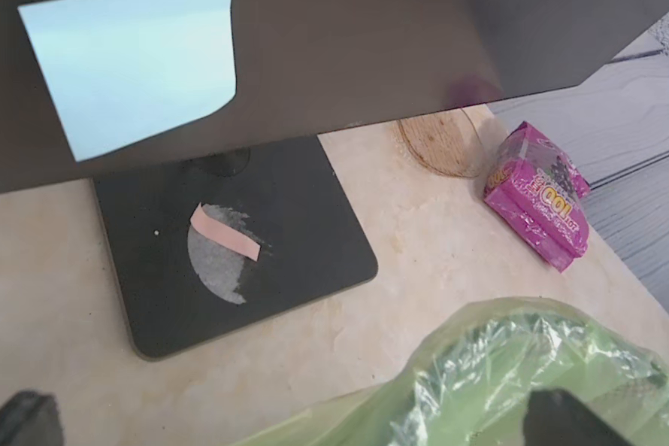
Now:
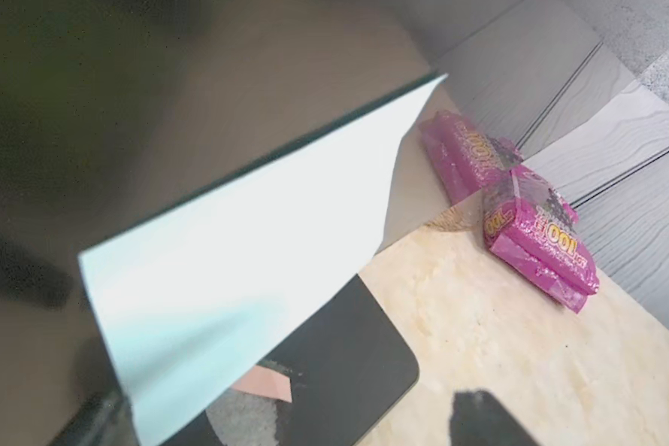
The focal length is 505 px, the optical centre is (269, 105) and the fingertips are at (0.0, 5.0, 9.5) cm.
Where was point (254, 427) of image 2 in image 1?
[223, 269]
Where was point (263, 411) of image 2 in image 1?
[232, 261]
